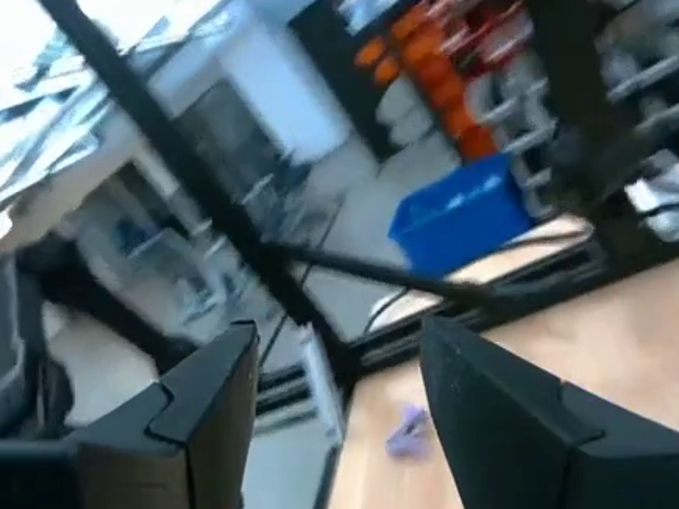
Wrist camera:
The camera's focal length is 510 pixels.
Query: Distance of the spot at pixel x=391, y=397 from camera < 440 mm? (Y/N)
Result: N
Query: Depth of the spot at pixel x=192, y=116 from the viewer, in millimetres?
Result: 4477 mm
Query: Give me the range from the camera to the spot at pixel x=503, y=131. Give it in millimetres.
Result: 2242 mm
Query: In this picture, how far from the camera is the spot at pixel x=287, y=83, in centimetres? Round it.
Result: 439 cm
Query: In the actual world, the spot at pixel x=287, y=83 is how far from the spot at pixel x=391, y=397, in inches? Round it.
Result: 163 in
